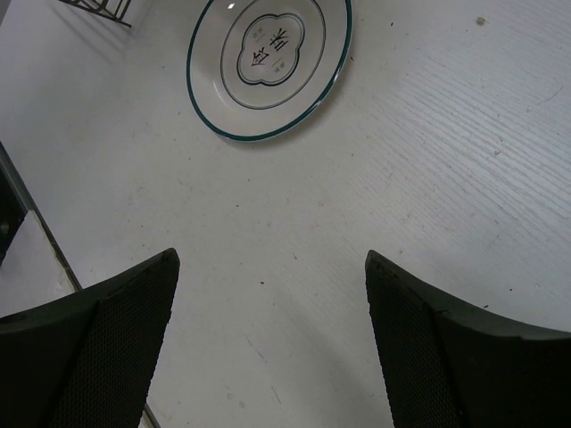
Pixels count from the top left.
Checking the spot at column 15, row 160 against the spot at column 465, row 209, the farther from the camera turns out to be the spot at column 15, row 160.
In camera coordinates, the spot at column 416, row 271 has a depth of 26.4 centimetres.
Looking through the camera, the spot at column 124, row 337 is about 9.9 centimetres away.
